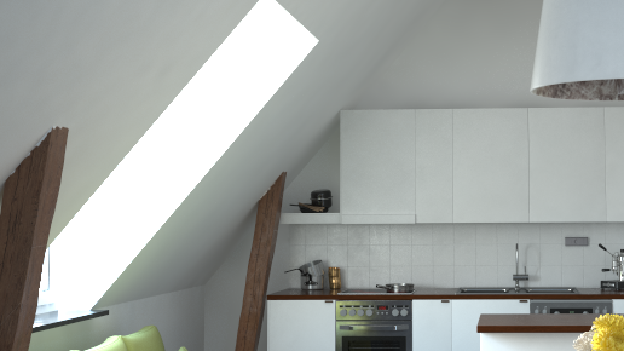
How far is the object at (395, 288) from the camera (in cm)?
855.9
